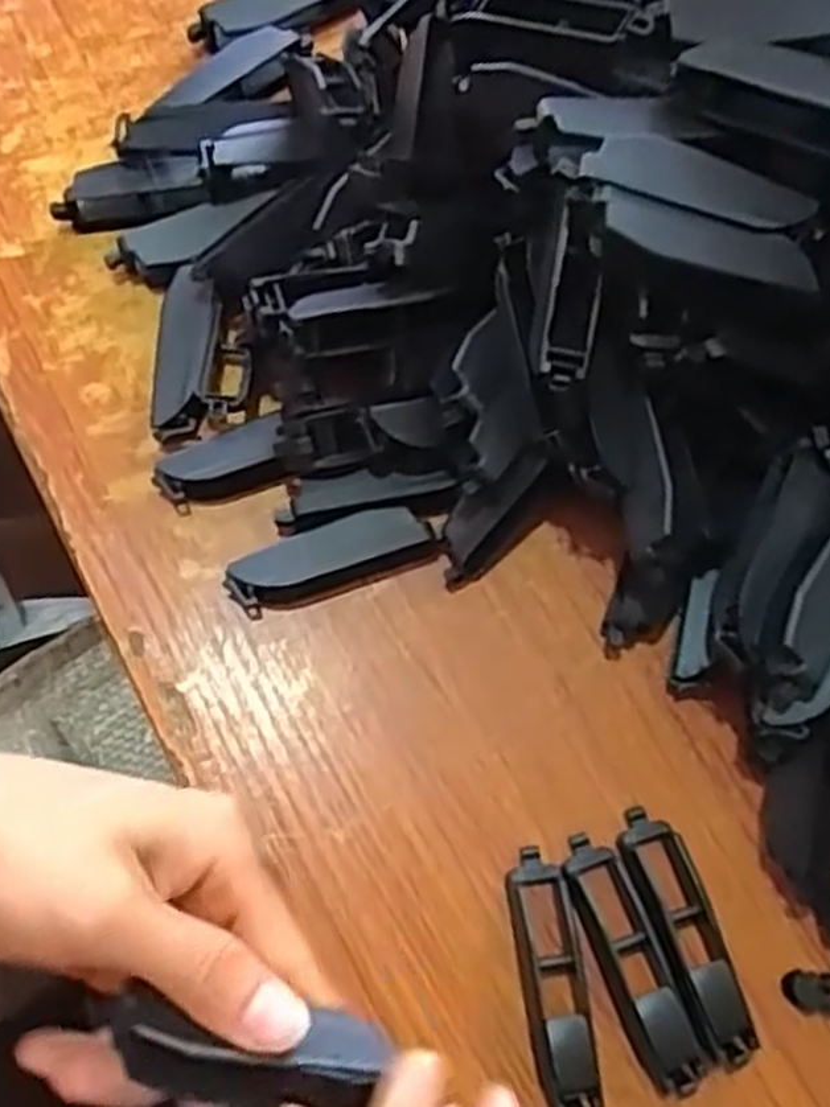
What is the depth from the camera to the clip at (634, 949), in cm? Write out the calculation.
Edge pixels: (577, 834), (687, 1094)
Real size across the view ≈ 8.7 cm
Size in pixels = √((687 - 577)² + (1094 - 834)²) = 282 px
Focal length ≈ 1030 px
Depth = focal length · real size / size in pixels = 1030 · 8.7 / 282 = 31.8 cm
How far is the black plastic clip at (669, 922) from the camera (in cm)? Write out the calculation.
Edge pixels: (634, 806), (745, 1062)
Real size across the view ≈ 8.7 cm
Size in pixels = √((745 - 634)² + (1062 - 806)²) = 279 px
Depth = focal length · real size / size in pixels = 1030 · 8.7 / 279 = 32.1 cm
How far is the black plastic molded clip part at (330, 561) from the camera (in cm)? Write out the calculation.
Edge pixels: (229, 594), (429, 520)
Real size across the view ≈ 7.4 cm
Size in pixels = √((429 - 229)² + (594 - 520)²) = 213 px
Depth = focal length · real size / size in pixels = 1030 · 7.4 / 213 = 35.8 cm
